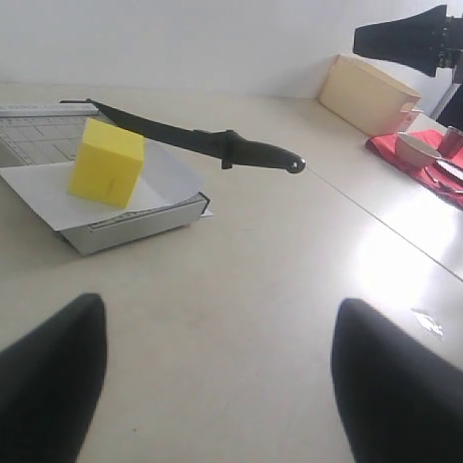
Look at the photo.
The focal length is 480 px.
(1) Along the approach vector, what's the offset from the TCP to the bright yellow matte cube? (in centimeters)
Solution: 35.6 cm
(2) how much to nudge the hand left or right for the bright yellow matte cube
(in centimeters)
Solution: 10.2 cm left
